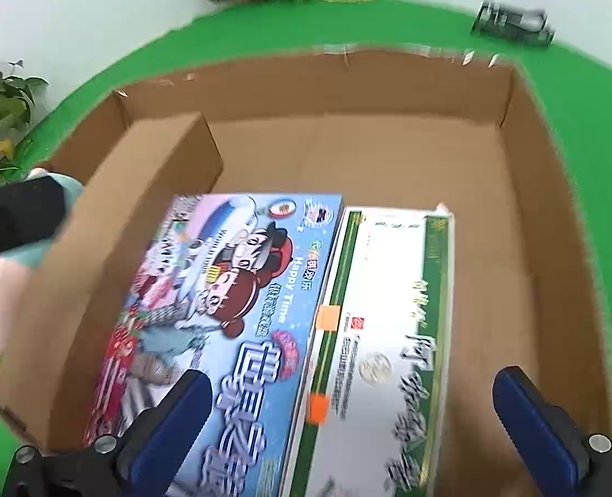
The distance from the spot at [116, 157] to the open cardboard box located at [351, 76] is 21.6 cm.
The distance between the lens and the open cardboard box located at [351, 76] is 28.7 cm.
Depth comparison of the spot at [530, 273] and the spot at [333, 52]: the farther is the spot at [333, 52].
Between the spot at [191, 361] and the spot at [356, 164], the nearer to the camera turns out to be the spot at [191, 361].
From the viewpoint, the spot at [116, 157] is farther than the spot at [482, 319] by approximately 6.6 cm.
